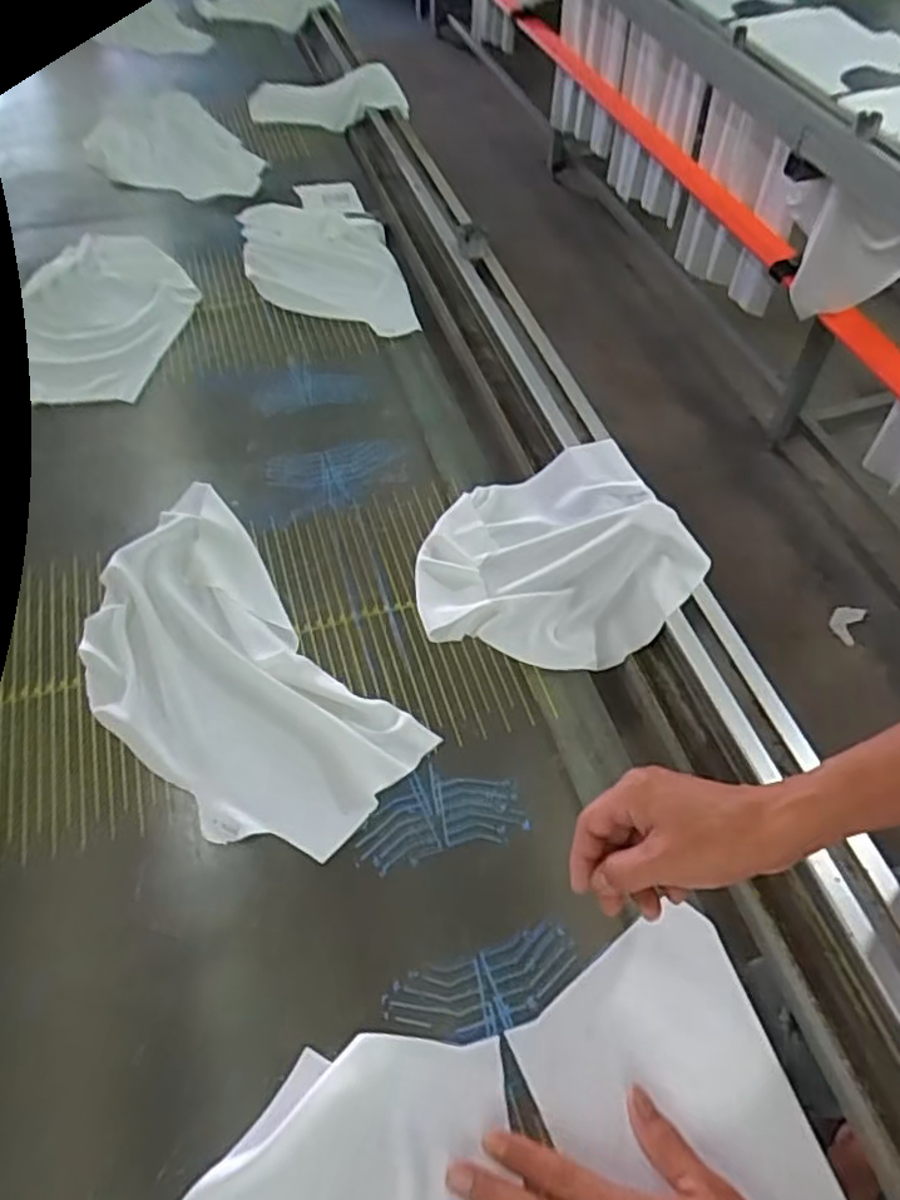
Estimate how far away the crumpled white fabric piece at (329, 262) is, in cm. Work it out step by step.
Edges: (237, 217), (420, 331)
Actual size ~ 28.0 cm
Size in pixels = sqrt((420 - 237)**2 + (331 - 217)**2) = 216 px
Focal length ~ 760 px
Distance from the camera = focal length * actual size / size in pixels = 760 * 28.0 / 216 = 98.5 cm
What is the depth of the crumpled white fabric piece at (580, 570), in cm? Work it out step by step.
Edges: (415, 562), (710, 562)
Actual size ~ 25.9 cm
Size in pixels = 710 - 415 = 295 px
Distance from the camera = focal length * actual size / size in pixels = 760 * 25.9 / 295 = 66.7 cm
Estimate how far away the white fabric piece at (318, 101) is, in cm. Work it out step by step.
Edges: (250, 118), (402, 89)
Actual size ~ 25.8 cm
Size in pixels = sqrt((402 - 250)**2 + (118 - 89)**2) = 155 px
Distance from the camera = focal length * actual size / size in pixels = 760 * 25.8 / 155 = 126.5 cm
